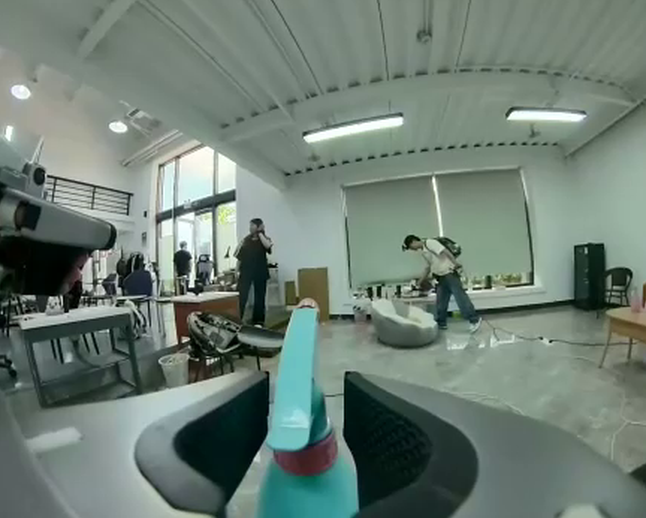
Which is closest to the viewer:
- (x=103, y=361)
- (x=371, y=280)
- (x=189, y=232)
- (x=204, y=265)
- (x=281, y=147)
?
(x=103, y=361)

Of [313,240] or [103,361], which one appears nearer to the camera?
[103,361]

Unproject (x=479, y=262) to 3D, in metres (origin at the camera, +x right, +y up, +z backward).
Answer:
(2.892, -0.054, -3.777)

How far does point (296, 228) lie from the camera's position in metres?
4.66

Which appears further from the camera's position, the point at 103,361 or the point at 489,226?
the point at 489,226

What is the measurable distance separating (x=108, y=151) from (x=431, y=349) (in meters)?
10.21

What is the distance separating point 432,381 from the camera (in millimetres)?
1685

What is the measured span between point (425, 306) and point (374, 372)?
198.7cm

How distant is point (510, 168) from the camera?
11.461 feet

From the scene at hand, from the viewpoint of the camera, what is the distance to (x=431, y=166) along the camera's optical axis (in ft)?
12.73

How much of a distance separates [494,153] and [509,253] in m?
1.87

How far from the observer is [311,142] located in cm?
344.5

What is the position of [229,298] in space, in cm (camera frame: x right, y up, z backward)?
(-101.3, -43.0, -231.6)

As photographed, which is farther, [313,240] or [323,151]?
[313,240]

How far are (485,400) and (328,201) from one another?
4.01m

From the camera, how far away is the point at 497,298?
3420 millimetres

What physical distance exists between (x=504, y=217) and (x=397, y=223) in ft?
6.82

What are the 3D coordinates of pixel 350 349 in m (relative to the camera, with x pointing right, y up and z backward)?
(0.339, -1.080, -2.589)

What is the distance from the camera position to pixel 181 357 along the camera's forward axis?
1.73 meters

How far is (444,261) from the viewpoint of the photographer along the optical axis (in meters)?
3.00

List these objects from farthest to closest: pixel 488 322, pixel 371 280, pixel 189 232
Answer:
pixel 189 232, pixel 371 280, pixel 488 322

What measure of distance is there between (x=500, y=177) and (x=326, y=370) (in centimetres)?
454.8

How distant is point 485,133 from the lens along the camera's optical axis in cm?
309.6
